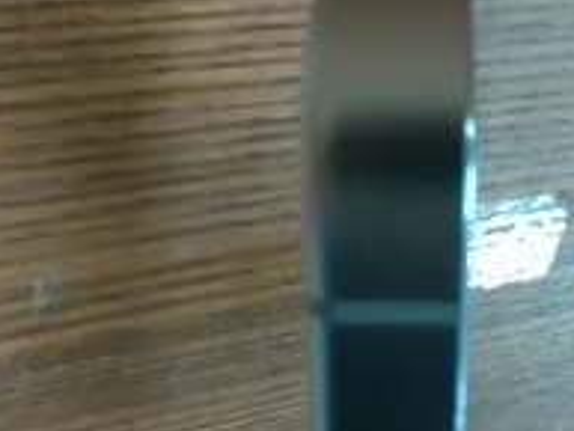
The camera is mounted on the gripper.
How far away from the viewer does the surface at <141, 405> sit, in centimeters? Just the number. 15
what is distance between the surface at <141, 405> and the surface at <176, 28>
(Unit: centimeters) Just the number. 6
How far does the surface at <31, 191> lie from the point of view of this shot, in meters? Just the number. 0.13
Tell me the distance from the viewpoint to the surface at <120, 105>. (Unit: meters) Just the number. 0.13
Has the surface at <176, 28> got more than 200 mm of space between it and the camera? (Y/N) N
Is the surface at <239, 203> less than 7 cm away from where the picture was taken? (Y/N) N
